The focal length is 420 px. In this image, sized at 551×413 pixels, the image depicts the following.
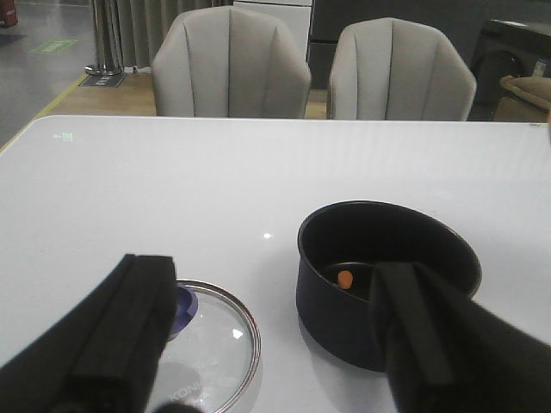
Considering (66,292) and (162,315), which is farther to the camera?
(66,292)

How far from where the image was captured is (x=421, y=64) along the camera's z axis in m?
1.38

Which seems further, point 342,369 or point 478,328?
point 342,369

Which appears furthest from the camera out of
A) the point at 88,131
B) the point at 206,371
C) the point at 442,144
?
the point at 442,144

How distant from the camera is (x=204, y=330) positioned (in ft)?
1.35

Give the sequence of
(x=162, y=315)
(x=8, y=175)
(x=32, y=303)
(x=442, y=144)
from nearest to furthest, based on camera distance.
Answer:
(x=162, y=315)
(x=32, y=303)
(x=8, y=175)
(x=442, y=144)

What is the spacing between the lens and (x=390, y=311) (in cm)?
9.7

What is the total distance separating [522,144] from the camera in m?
0.91

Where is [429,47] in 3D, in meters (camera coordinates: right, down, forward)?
(0.492, -0.450, 1.369)

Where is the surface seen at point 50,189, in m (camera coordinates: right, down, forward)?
(-0.330, 0.003, 0.621)

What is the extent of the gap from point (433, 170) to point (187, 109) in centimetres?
82.0

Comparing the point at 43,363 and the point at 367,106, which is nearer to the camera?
the point at 43,363

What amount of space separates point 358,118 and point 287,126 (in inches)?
22.27

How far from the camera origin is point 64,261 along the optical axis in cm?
49.0

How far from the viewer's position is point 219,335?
1.344 feet

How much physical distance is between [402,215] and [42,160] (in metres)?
0.57

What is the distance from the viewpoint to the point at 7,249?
1.640 ft

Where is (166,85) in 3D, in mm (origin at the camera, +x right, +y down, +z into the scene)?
(-323, -300, 1247)

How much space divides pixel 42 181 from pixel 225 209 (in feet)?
0.93

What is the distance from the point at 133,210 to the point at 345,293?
36.2 centimetres

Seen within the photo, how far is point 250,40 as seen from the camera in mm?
1335

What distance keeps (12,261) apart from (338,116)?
102.4 cm

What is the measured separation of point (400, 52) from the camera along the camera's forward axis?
138.8 cm
